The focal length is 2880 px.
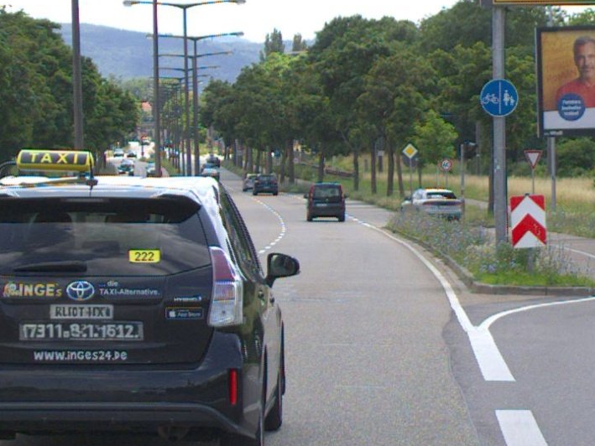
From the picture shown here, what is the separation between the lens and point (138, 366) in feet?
44.5

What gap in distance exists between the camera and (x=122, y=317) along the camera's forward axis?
44.7ft

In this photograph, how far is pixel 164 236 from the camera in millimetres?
13587

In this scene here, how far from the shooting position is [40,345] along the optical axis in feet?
44.4

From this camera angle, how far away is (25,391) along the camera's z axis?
44.3 feet

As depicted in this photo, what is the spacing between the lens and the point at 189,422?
44.1ft

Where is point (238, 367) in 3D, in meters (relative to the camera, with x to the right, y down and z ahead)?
(-0.28, 0.68, 13.54)

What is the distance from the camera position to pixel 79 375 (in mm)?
13509

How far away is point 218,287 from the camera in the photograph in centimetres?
1352

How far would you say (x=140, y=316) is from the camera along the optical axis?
13.4 metres

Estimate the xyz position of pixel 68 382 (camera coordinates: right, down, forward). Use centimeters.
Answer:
(-108, 75, 1349)

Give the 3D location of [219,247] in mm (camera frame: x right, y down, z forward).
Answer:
(-370, 117, 13701)
